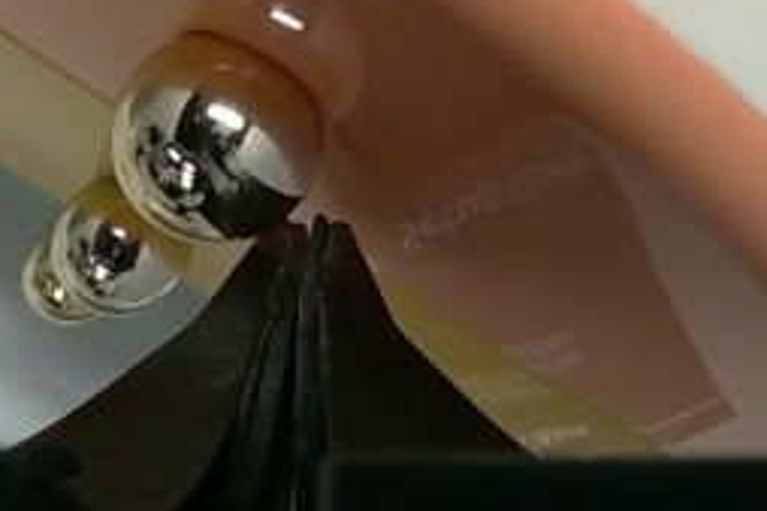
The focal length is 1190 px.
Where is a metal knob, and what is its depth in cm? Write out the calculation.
Location: (218, 134)
Endpoints: (130, 88), (298, 200)
Apparent size = √((298 − 130)² + (200 − 88)²) = 202 px
Physical size ≈ 2.1 cm
Distance = focal length × physical size / apparent size = 1190 × 2.1 / 202 = 12.4 cm
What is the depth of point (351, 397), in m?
0.09
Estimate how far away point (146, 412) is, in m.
0.09
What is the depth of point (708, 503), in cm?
3.3
